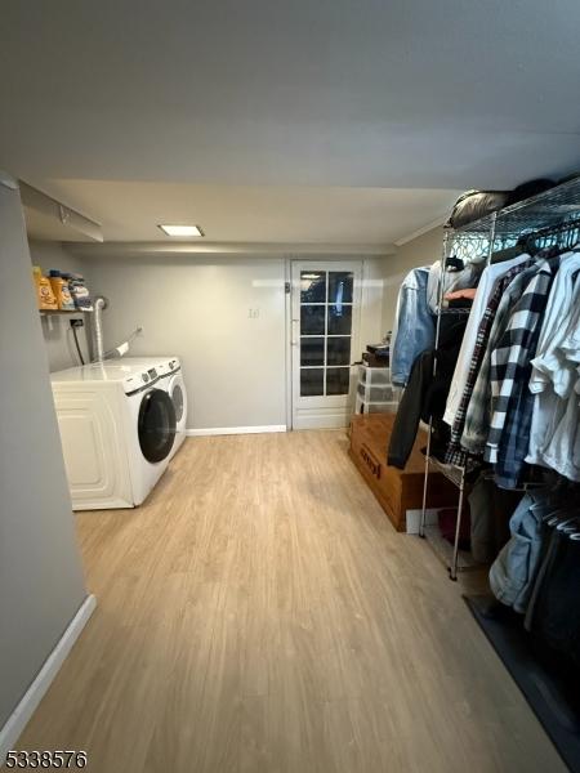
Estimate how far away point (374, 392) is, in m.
3.11
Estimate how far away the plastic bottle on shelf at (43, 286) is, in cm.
208.8
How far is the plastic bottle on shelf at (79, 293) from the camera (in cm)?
247.4
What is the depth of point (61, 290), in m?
2.24
